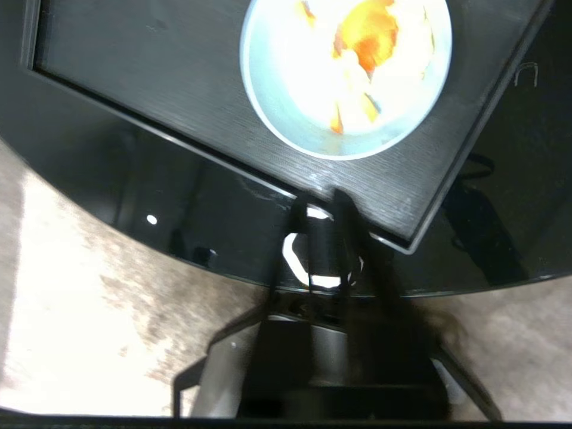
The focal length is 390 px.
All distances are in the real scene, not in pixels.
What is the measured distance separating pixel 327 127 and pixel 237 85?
76 mm

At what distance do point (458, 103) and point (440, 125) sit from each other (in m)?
0.017

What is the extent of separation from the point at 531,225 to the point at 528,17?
0.129m

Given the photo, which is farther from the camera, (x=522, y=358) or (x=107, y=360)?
(x=107, y=360)

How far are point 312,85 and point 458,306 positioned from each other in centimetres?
63.4

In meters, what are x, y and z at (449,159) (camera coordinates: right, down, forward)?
(0.109, -0.037, 0.256)

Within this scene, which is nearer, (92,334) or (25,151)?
(25,151)

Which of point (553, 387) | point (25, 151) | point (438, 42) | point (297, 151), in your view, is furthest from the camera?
point (553, 387)

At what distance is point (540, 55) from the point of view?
0.229 m

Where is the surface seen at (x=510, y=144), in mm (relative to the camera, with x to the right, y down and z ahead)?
(144, -45, 245)

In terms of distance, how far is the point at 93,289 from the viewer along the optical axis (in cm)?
104.0

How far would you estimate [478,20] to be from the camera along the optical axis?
0.761 ft

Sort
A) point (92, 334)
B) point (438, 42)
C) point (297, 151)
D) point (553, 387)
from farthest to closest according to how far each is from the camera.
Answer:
point (92, 334), point (553, 387), point (297, 151), point (438, 42)

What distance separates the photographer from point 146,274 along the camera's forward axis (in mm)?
964

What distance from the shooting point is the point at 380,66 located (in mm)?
254

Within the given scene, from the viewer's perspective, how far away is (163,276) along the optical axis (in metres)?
0.946

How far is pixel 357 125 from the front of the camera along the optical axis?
0.882 feet

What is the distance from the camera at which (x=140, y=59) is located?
0.311 metres

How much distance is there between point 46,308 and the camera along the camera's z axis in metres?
1.130

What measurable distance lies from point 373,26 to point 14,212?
115.3 cm

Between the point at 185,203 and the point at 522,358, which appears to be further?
the point at 522,358

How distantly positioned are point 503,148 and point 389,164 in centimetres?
7.3

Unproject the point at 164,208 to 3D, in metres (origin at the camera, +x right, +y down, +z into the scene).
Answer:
(-0.107, -0.005, 0.338)
